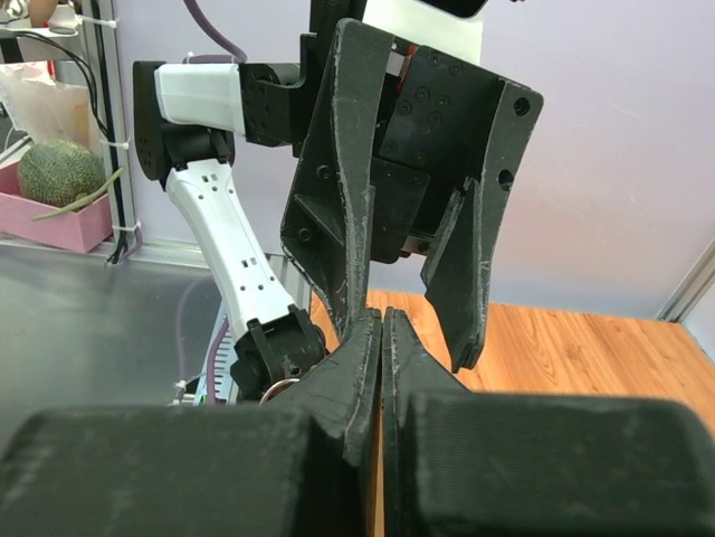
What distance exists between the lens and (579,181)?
75.6 cm

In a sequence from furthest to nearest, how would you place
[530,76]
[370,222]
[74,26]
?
[530,76] → [74,26] → [370,222]

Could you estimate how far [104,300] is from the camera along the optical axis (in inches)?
26.75

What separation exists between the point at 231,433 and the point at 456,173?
0.201m

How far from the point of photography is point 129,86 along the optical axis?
0.642 metres

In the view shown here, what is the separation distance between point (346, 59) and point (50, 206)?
0.671 metres

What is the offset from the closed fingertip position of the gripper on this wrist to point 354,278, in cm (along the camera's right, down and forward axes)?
(-0.3, -1.4, 1.4)

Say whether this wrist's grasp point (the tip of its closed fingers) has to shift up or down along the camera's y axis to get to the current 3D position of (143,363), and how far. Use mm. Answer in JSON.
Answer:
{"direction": "down", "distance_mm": 100}

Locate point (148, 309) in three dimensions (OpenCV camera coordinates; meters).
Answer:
(-0.290, 0.056, 0.681)

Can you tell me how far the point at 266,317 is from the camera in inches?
19.45

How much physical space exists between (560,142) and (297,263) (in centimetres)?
63.9

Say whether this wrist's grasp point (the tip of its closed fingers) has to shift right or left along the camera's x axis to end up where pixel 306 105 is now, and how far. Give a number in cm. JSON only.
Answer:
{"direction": "left", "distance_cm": 3.4}

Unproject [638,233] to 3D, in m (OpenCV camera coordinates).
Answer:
(0.497, -0.062, 0.818)

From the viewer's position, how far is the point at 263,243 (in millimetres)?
814

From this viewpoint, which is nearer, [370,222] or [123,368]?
[370,222]

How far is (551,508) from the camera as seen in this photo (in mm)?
29

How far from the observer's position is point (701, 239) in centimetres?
82.8

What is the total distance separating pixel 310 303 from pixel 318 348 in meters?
0.232

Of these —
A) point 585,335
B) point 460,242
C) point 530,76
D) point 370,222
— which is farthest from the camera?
point 585,335

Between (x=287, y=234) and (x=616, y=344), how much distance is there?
2.529 feet

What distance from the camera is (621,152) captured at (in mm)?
728

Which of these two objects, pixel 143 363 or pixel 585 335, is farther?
pixel 585 335

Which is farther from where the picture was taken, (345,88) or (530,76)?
(530,76)

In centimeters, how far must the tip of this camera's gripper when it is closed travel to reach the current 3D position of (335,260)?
4.7

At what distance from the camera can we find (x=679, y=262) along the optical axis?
2.819ft

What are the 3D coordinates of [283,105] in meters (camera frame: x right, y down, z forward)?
(-0.047, -0.104, 0.309)

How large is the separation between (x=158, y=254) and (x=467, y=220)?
2.227 ft
